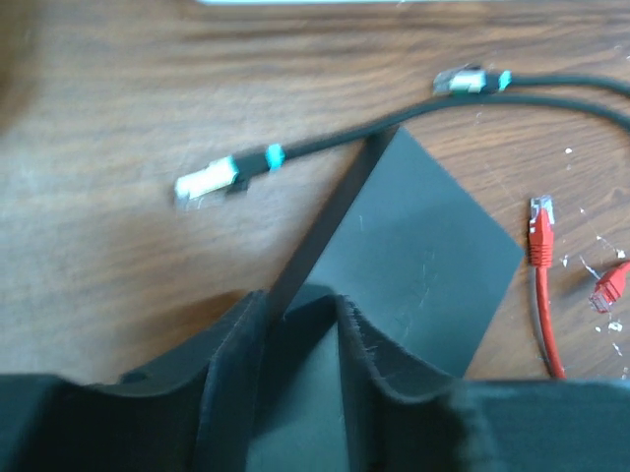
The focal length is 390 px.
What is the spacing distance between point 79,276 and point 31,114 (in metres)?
0.06

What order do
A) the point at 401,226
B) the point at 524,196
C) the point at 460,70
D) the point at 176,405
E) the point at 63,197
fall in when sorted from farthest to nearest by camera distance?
the point at 524,196, the point at 460,70, the point at 401,226, the point at 63,197, the point at 176,405

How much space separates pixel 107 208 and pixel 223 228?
0.140ft

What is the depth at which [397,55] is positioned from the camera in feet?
0.62

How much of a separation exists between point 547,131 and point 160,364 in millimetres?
255

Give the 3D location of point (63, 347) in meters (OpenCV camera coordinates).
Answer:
(-0.092, 0.039, 0.135)

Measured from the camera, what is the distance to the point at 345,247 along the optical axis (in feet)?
0.49

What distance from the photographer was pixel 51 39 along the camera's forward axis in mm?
129

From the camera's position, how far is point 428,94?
19.7 centimetres

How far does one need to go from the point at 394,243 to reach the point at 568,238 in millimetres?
164

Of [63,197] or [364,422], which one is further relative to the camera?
[63,197]

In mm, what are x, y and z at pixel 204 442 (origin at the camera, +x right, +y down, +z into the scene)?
(-23, 39, 74)

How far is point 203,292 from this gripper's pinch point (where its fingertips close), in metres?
0.04

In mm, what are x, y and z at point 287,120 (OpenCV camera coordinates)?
(-14, -51, 166)

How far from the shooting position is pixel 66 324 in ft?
0.44

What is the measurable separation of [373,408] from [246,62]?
142 millimetres

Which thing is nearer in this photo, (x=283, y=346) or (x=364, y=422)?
(x=364, y=422)

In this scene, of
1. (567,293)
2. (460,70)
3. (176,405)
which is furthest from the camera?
(567,293)

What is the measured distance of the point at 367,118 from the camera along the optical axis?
18.2 centimetres

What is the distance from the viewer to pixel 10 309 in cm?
12.8

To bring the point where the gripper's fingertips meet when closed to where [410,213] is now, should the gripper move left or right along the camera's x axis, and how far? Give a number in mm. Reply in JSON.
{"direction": "right", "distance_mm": 46}

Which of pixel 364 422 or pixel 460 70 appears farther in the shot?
pixel 460 70

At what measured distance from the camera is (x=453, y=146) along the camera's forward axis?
0.21 metres

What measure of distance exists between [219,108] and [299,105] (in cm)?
3.5

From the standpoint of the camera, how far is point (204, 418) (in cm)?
7.3

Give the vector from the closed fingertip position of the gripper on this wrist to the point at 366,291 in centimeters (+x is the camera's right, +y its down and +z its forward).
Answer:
(2.6, -0.3, 0.7)

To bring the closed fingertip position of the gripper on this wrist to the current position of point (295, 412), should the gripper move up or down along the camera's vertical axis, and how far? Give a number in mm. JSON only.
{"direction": "down", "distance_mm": 40}
